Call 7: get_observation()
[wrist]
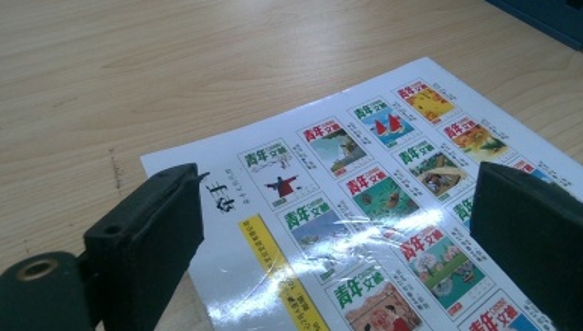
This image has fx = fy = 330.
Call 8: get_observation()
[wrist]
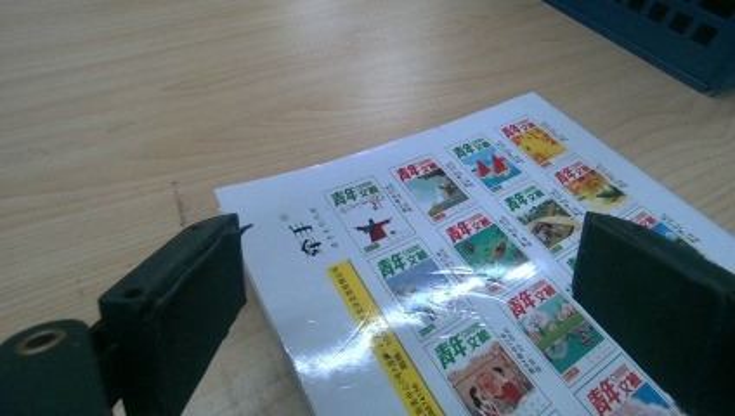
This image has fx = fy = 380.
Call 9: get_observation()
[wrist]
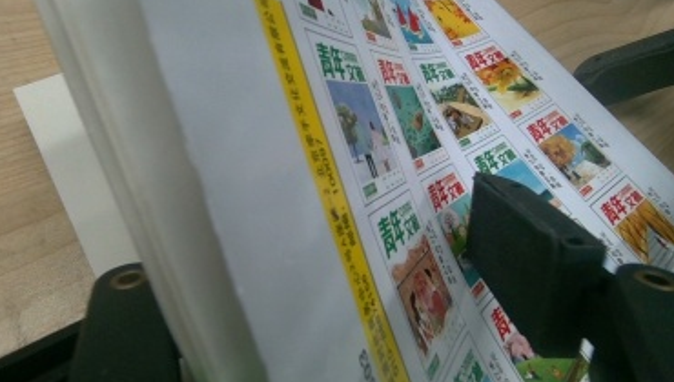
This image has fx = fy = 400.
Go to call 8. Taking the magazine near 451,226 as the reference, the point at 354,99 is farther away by 7.8 cm.
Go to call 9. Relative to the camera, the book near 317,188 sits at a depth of 6.9 cm.
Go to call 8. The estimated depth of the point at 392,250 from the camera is 14.6 cm.
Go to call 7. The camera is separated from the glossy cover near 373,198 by 14.8 cm.
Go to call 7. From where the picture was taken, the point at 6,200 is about 16.8 cm away.
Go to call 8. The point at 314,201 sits 15.5 cm from the camera.
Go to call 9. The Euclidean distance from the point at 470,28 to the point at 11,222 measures 17.5 cm.
